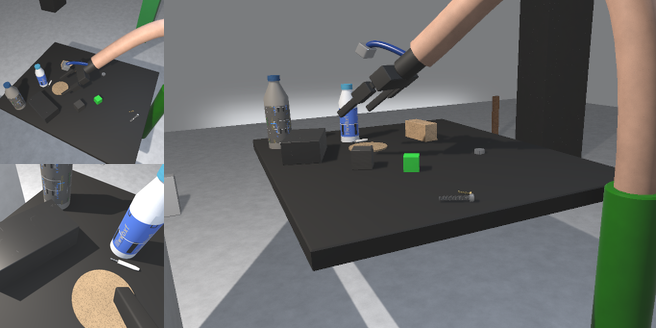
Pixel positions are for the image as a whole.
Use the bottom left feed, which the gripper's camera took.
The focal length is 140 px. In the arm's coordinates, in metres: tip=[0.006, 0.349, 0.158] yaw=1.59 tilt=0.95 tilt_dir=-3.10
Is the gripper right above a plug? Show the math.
Plug: at (125, 264)
Where the gripper would land if lowered vertically: (58, 311)
Error right in the picture ≈ 0.113 m
Error up in the picture ≈ 0.072 m
Picture right, in the arm's axes = (cos(yaw), sin(yaw)) = (cos(1.59), sin(1.59)) = (-0.019, 1.000)
Picture up, in the arm's axes = (-sin(yaw), cos(yaw)) = (-1.000, -0.019)
Move = error right * picture right + error up * picture up = 0.113 * (-0.019, 1.000) + 0.072 * (-1.000, -0.019) = (-0.074, 0.112) m
Target = tip + move = (0.006, 0.349) + (-0.074, 0.112) = (-0.068, 0.461) m
Length of the move = sqrt((-0.074)^2 + 0.112^2) = 0.134 m
Lined up (within 0.02 m)? 0.134 >= 0.02, so no
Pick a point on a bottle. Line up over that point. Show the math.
Bottle: at (144, 215)
Where the gripper would land if lowered vertically: (58, 311)
Error right in the picture ≈ 0.105 m
Error up in the picture ≈ 0.092 m
Picture right, in the arm's axes = (cos(yaw), sin(yaw)) = (cos(1.59), sin(1.59)) = (-0.019, 1.000)
Picture up, in the arm's axes = (-sin(yaw), cos(yaw)) = (-1.000, -0.019)
Move = error right * picture right + error up * picture up = 0.105 * (-0.019, 1.000) + 0.092 * (-1.000, -0.019) = (-0.094, 0.103) m
Target = tip + move = (0.006, 0.349) + (-0.094, 0.103) = (-0.088, 0.452) m
Length of the move = sqrt((-0.094)^2 + 0.103^2) = 0.139 m
Lined up before the move (within 0.02 m)? 0.139 >= 0.02, so no
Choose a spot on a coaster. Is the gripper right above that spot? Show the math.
Coaster: at (97, 299)
Where the gripper would land if lowered vertically: (58, 311)
Error right in the picture ≈ 0.058 m
Error up in the picture ≈ 0.016 m
Picture right, in the arm's axes = (cos(yaw), sin(yaw)) = (cos(1.59), sin(1.59)) = (-0.019, 1.000)
Picture up, in the arm's axes = (-sin(yaw), cos(yaw)) = (-1.000, -0.019)
Move = error right * picture right + error up * picture up = 0.058 * (-0.019, 1.000) + 0.016 * (-1.000, -0.019) = (-0.017, 0.058) m
Target = tip + move = (0.006, 0.349) + (-0.017, 0.058) = (-0.011, 0.407) m
Length of the move = sqrt((-0.017)^2 + 0.058^2) = 0.060 m
Lined up (within 0.02 m)? 0.060 >= 0.02, so no
